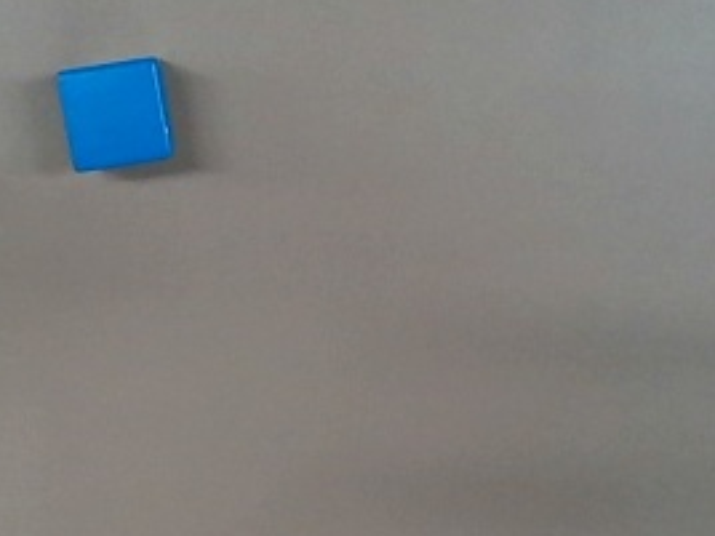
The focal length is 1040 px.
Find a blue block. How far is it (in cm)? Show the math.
Position in the image: (118, 129)
Edge pixels: (109, 65), (123, 166)
Apparent size = sqrt((123 - 109)^2 + (166 - 65)^2) = 102 px
Actual size ≈ 4.9 cm
Depth = focal length * actual size / apparent size = 1040 * 4.9 / 102 = 50.0 cm
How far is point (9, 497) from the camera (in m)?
0.616
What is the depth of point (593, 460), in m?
0.621
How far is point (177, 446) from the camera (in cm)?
61.0
